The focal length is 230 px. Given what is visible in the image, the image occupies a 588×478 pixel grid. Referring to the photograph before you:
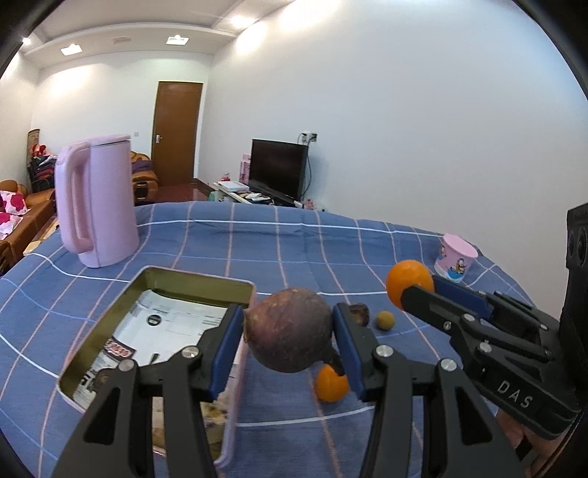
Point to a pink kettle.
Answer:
(96, 199)

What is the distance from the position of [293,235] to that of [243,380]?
30.0 centimetres

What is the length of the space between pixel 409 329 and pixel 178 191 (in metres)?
3.991

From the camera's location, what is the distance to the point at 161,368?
0.068 m

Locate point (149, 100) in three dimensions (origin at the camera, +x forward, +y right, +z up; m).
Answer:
(2.705, -2.400, 2.628)

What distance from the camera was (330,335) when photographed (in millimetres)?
107

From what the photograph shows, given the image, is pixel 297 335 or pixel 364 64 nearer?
pixel 297 335

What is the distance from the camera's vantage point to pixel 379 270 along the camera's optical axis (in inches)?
16.49

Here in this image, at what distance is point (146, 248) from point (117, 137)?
21.4 cm

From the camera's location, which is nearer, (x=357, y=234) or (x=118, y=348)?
(x=118, y=348)

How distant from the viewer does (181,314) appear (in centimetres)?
24.6

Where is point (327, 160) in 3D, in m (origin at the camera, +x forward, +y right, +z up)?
(1.578, 0.302, 0.684)

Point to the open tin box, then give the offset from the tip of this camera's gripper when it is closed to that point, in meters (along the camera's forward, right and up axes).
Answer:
(191,279), offset (0.125, -0.116, 0.000)

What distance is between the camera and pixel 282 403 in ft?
0.559

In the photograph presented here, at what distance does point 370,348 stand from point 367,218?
1446mm

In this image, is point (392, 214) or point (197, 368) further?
point (392, 214)

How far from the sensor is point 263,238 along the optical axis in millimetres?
427

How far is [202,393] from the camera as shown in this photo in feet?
0.204

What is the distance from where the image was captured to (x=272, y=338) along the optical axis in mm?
97

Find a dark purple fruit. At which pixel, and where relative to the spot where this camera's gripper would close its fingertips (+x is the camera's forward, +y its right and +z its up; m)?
(290,327), offset (-0.033, 0.002, 0.000)
